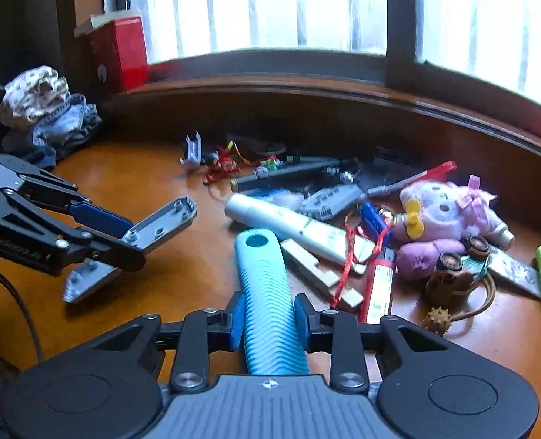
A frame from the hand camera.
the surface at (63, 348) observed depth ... 14.7 cm.
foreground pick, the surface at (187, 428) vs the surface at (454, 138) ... The surface at (187, 428).
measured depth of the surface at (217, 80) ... 43.8 cm.
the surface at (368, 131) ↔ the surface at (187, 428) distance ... 34.6 cm.
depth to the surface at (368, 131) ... 31.8 cm.
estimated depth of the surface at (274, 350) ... 10.7 cm.
